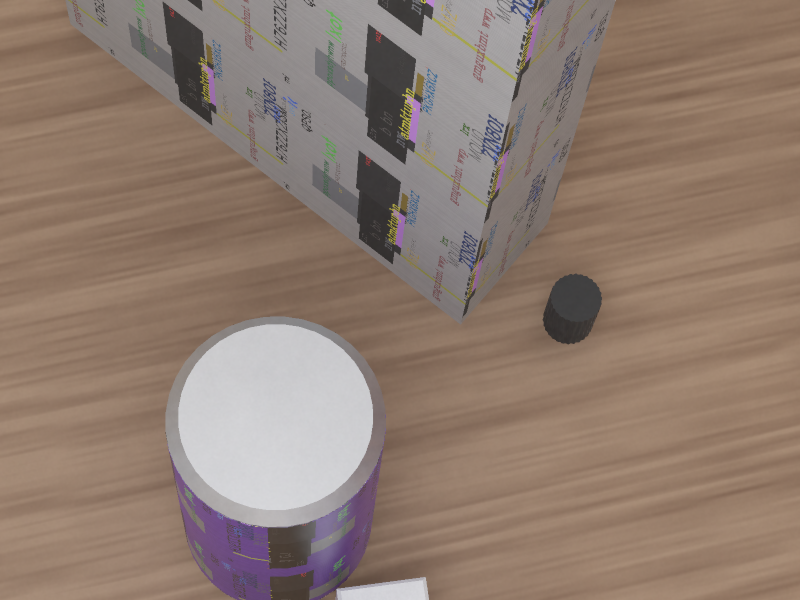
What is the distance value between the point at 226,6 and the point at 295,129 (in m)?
0.060

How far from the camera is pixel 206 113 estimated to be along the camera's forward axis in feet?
2.441

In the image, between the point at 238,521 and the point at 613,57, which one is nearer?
the point at 238,521

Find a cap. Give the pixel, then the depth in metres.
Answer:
(572, 308), 0.714 metres

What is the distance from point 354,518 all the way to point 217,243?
162mm

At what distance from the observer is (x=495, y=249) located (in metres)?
0.694

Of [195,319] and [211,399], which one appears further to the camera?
[195,319]

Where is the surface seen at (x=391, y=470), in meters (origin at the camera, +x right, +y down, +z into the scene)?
(-0.003, 0.061, 0.714)

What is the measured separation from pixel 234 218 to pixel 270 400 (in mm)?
166

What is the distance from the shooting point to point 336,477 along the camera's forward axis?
0.586m

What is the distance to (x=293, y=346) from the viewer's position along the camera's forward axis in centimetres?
60.0

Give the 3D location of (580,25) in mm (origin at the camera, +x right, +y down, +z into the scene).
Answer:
(52, -79, 574)

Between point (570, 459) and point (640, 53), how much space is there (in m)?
0.169

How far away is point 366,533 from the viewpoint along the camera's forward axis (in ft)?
2.192

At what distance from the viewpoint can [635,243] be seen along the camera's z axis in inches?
29.54

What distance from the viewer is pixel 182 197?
748mm

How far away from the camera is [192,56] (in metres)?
0.708

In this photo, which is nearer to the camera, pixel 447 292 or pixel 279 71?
pixel 279 71
